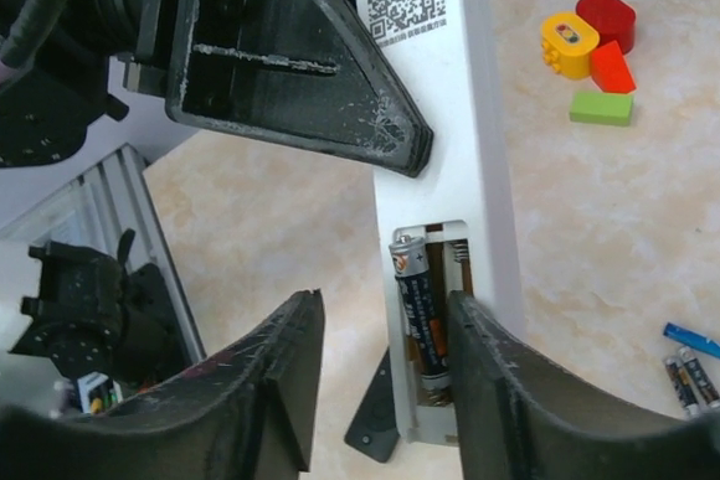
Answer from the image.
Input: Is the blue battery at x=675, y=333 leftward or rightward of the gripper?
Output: Right.
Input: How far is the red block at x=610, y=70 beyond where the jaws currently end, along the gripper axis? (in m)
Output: Around 0.337 metres.
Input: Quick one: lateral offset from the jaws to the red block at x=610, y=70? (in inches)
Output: Right by 7.7 inches.
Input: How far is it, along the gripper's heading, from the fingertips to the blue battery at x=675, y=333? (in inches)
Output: Around 4.0 inches.
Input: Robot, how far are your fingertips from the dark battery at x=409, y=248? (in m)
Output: Around 0.017 metres.
